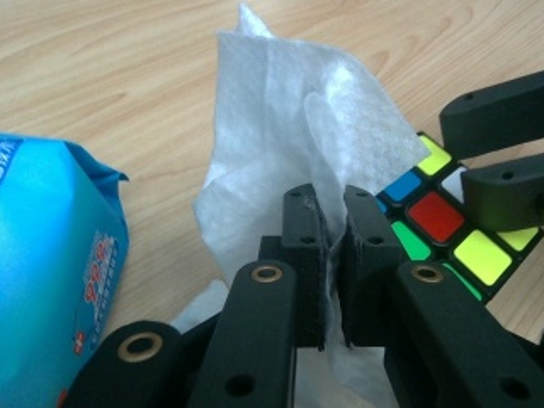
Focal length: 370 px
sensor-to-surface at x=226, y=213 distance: 90 mm
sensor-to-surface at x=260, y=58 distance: 94 mm
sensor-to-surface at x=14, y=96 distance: 205 mm
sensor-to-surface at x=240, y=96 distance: 97 mm
